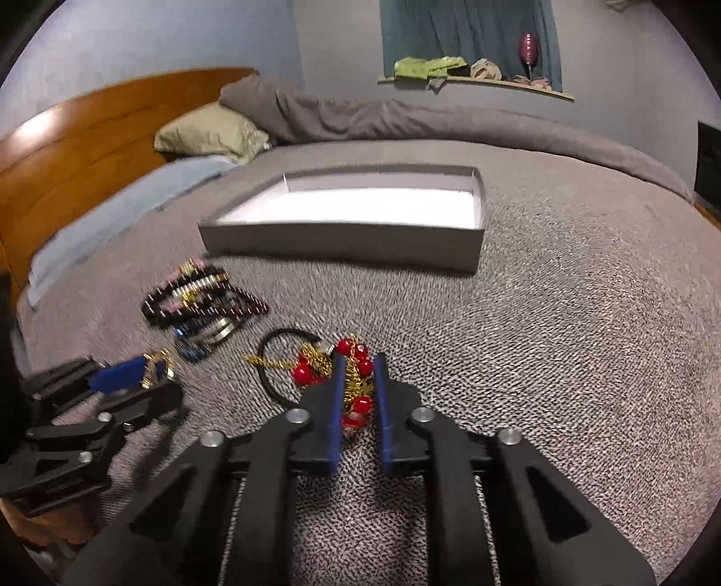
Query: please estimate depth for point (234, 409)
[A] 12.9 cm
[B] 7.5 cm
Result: A
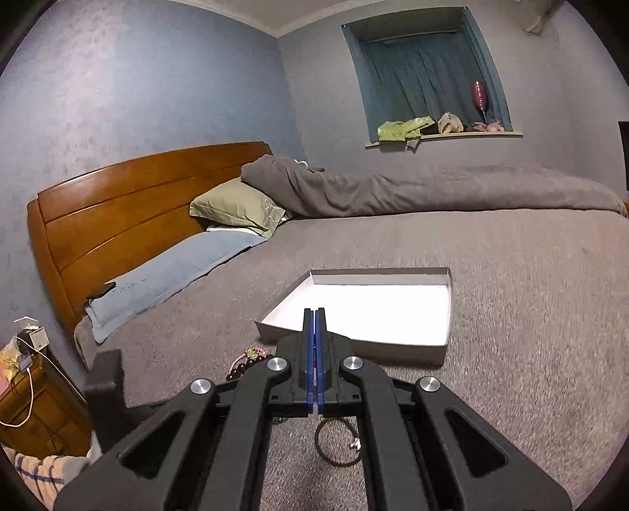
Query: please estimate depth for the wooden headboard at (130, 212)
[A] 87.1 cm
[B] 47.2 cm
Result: A
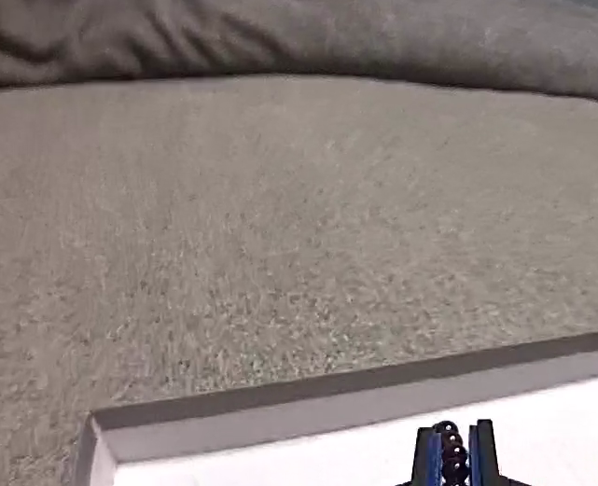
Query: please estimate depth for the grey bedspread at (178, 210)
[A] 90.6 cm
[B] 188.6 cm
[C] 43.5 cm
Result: C
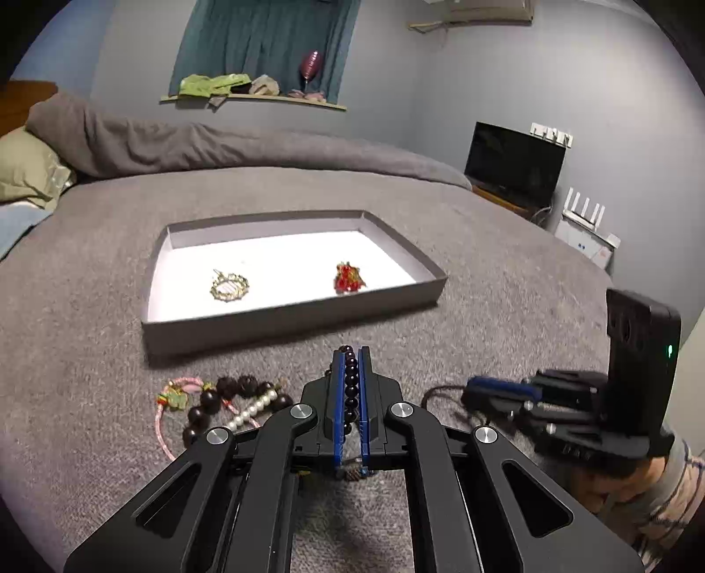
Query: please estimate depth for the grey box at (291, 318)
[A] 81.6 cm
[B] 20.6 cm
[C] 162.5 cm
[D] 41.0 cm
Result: B
